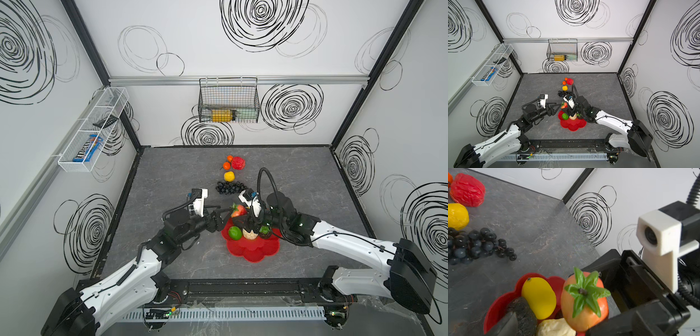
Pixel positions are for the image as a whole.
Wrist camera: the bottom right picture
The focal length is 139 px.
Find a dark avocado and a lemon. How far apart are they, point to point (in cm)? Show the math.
Dark avocado: pixel (525, 318), depth ≈ 22.5 cm
Lemon: pixel (539, 297), depth ≈ 26.3 cm
Offset across the image ≈ 2.2 cm
Depth offset = 26.3 - 22.5 = 3.8 cm
Total distance = √(offset across the image² + depth offset²) = √(2.2² + 3.8²) = 4.4 cm
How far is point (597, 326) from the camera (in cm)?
13.1
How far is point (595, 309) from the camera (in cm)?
12.8
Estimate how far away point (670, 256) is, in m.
0.135
